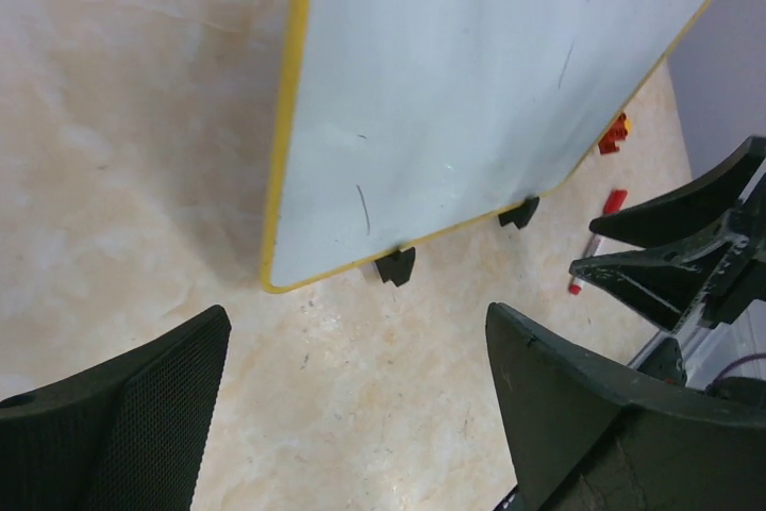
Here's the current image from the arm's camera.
Q: lateral offset of the whiteboard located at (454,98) from the end effector's fingertips. A rough figure will do. right: 5 cm
